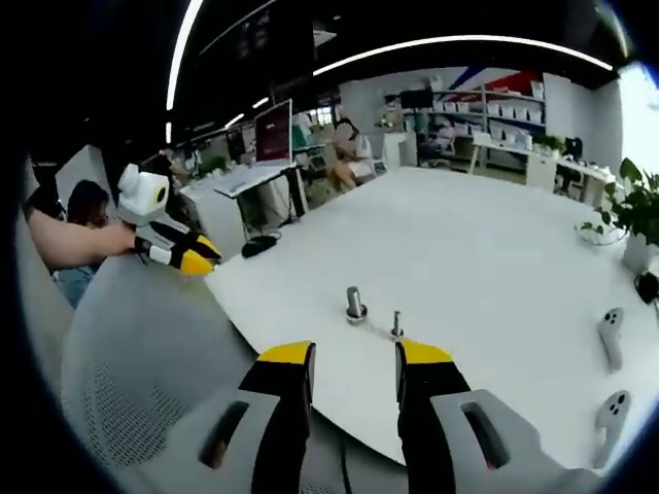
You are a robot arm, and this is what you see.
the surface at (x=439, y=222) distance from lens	0.58 m
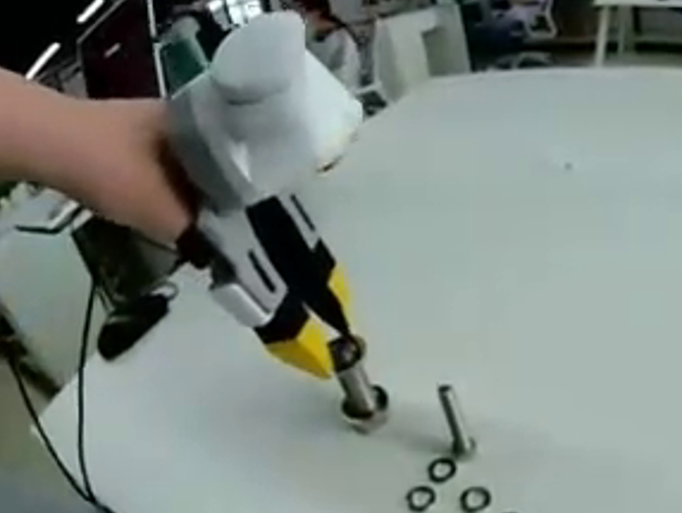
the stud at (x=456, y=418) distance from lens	0.28 m
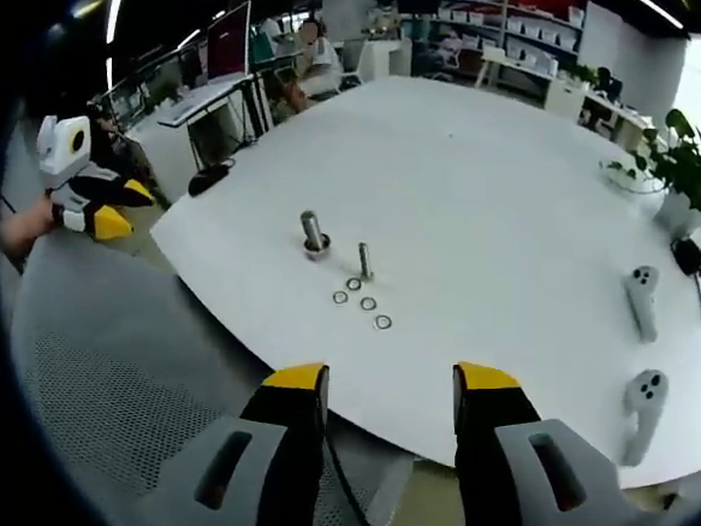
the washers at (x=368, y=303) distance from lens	0.29 m
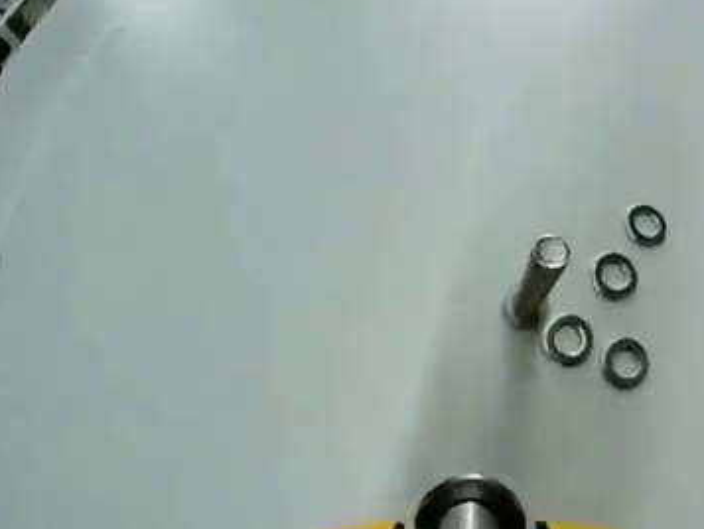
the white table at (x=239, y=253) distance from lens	0.19 m
